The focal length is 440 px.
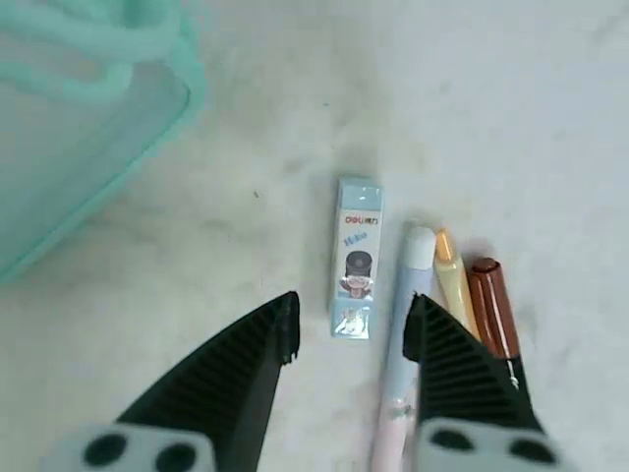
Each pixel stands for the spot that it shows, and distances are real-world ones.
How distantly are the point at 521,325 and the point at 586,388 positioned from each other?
51 mm

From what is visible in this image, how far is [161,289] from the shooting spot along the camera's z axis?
0.607 feet

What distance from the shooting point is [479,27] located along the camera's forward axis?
0.542ft

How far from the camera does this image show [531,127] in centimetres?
17.7

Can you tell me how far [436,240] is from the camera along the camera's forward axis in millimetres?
184

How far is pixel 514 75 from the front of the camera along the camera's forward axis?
17.0cm

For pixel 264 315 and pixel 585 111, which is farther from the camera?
pixel 585 111

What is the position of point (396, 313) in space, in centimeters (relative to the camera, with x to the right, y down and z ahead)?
(3.1, 3.3, 19.0)

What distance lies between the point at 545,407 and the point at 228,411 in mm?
185

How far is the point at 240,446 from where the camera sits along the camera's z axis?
0.09m

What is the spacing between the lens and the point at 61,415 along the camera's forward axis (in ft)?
0.65

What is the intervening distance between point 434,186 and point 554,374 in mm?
109

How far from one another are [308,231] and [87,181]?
87 millimetres

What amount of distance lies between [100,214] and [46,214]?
0.067 feet

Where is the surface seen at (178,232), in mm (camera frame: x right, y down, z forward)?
(-58, -2, 179)

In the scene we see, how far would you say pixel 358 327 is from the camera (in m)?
0.19

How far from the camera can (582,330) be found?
8.00 inches

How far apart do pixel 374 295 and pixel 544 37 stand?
11.9 centimetres

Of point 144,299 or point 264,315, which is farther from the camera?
point 144,299

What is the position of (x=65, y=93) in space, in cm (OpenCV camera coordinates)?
(-9.4, -5.2, 16.2)
